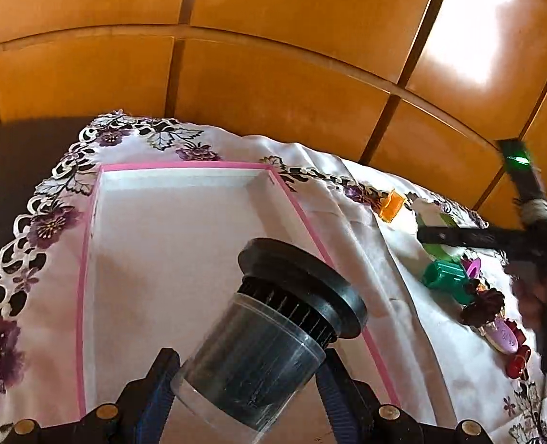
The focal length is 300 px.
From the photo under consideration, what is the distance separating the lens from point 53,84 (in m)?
0.383

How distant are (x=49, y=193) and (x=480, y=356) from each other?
1.728 ft

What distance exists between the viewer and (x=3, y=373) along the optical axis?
0.375 ft

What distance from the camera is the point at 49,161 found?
29.7 cm

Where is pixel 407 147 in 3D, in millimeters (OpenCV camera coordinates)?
(279, -164, 560)

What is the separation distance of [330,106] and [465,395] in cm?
47.8

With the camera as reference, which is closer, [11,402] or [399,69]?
[11,402]

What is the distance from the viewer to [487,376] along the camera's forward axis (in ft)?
0.791

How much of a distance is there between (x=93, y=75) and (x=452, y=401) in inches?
26.25

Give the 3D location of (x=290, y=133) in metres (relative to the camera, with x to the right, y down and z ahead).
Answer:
(0.032, -0.164, 0.527)

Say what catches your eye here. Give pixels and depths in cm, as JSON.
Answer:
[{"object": "embroidered satin tablecloth", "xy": [47, 229], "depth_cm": 21.8}, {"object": "pink-rimmed tray", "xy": [86, 277], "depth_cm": 17.1}, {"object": "filter canister", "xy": [278, 335], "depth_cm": 9.0}]

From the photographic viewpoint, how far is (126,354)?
0.159 metres

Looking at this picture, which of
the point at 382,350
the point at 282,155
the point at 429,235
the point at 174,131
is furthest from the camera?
the point at 282,155

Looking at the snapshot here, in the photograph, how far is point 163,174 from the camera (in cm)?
28.9

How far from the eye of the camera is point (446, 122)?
52.2cm

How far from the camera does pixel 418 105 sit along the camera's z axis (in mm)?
501

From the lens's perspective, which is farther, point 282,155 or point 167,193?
point 282,155

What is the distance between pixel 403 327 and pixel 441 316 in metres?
0.078
